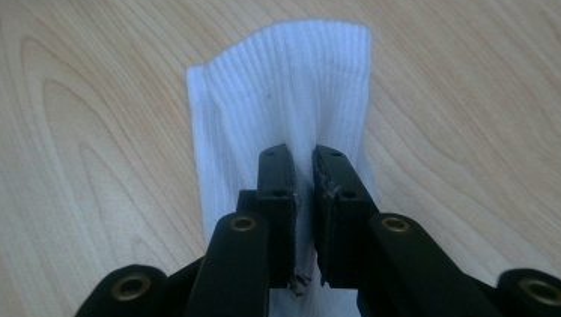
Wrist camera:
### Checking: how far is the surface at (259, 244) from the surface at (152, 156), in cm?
9.1

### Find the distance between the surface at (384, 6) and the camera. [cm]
17.1

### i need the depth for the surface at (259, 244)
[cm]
6.7

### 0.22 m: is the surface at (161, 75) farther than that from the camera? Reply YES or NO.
NO

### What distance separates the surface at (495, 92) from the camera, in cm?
15.8

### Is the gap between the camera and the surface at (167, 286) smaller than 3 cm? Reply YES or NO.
NO

